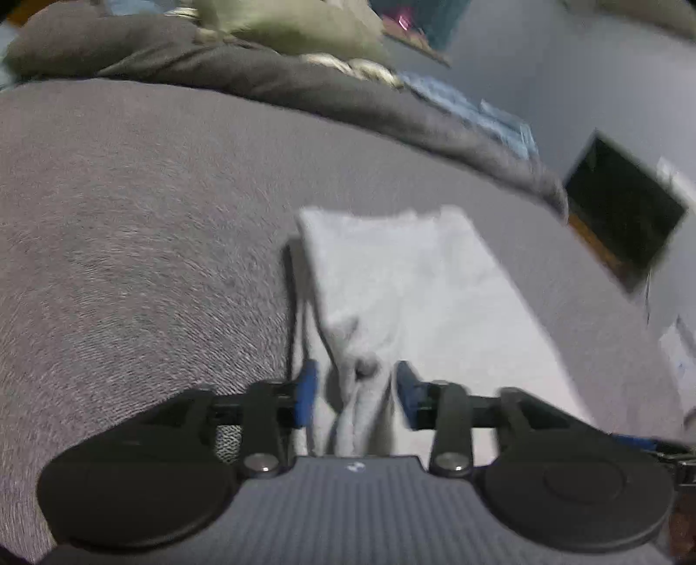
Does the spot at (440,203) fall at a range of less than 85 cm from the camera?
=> yes
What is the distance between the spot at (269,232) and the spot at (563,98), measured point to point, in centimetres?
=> around 283 cm
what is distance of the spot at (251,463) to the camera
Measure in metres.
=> around 0.06 m
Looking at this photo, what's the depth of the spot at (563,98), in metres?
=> around 1.90 m
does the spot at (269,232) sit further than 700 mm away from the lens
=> no
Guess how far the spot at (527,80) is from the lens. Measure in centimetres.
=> around 217 cm
